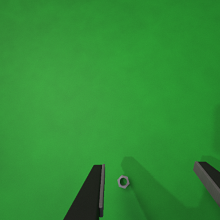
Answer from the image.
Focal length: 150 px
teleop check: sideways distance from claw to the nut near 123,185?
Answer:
Left by 0.7 inches
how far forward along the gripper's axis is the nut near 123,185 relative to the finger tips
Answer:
About 0.4 inches
